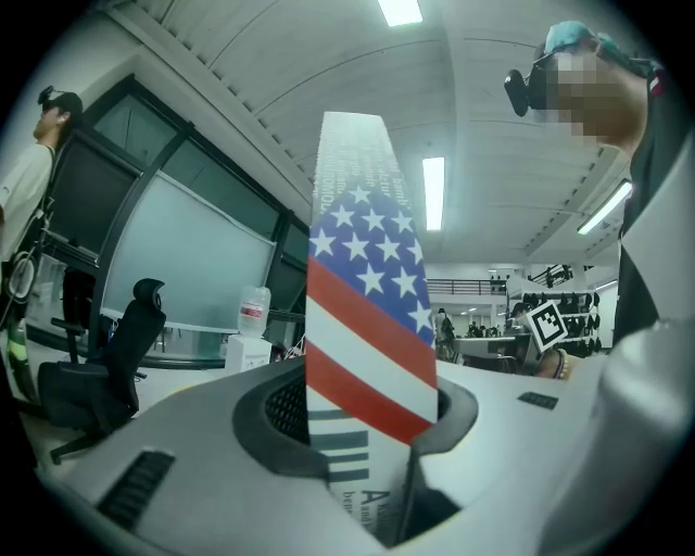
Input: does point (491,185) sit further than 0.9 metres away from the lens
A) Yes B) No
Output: A
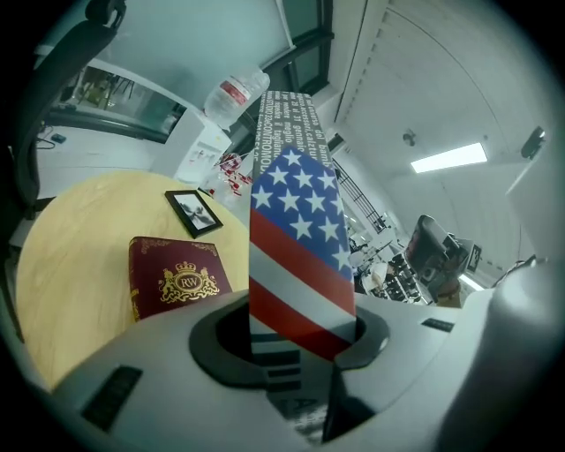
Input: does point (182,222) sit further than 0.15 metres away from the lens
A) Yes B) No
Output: A
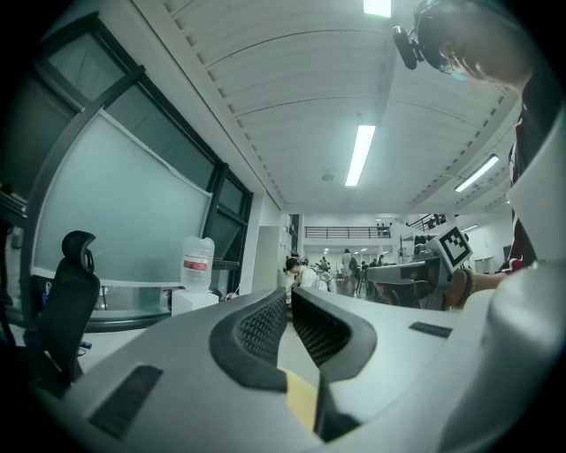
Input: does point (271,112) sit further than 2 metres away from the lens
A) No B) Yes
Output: A
